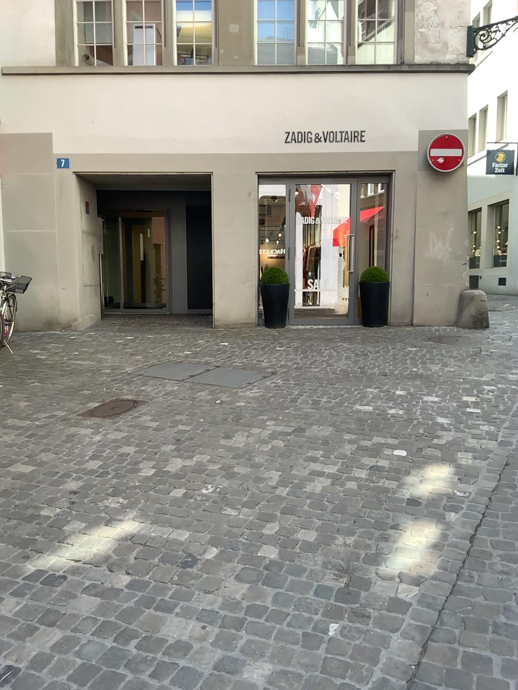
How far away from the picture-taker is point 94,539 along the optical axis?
2.70 m

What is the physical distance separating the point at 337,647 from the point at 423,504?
1206 millimetres

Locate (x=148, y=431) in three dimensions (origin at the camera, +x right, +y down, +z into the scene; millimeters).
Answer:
(-814, 644, 4180)

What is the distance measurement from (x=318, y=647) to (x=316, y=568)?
47cm

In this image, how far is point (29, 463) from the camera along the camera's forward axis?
11.9 feet

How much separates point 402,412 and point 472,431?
60 cm

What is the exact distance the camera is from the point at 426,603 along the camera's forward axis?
85.8 inches

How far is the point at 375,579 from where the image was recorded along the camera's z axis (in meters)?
2.34

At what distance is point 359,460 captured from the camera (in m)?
3.57

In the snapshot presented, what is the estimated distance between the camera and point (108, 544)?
104 inches

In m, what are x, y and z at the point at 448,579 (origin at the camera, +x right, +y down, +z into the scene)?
(0.76, 0.96, 2.33)

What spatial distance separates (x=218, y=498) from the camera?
3.09 meters

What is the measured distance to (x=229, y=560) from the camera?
98.3 inches

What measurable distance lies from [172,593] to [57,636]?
447mm

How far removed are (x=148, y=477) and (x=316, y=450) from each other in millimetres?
1094

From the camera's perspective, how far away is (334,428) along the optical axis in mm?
4180

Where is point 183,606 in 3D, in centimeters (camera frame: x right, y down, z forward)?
(-29, 101, 220)
